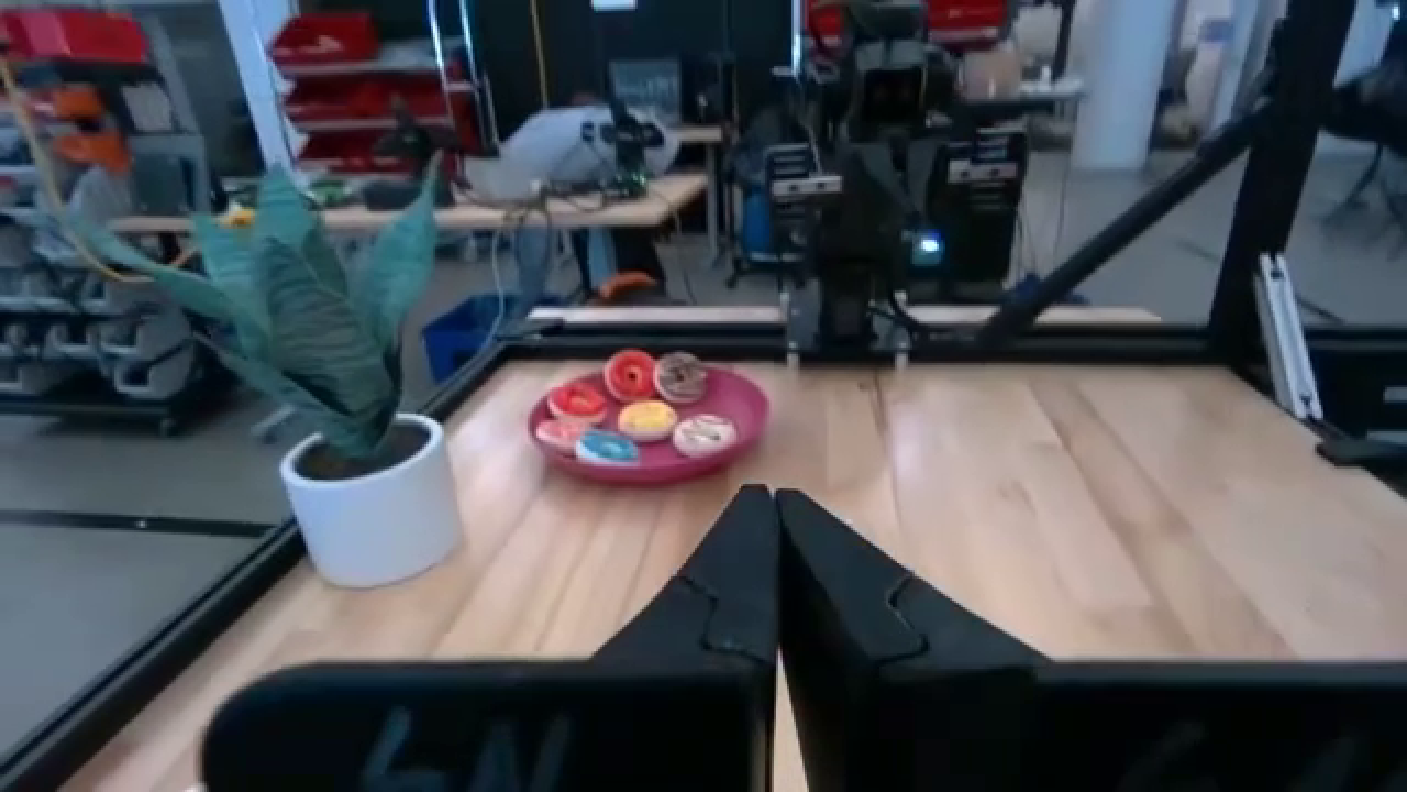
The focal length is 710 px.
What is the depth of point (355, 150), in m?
3.645
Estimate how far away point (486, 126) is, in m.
3.636
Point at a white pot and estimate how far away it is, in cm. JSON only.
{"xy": [379, 520], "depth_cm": 42.0}
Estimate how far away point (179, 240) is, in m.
2.280
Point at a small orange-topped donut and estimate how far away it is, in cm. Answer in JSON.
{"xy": [574, 399], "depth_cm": 61.1}
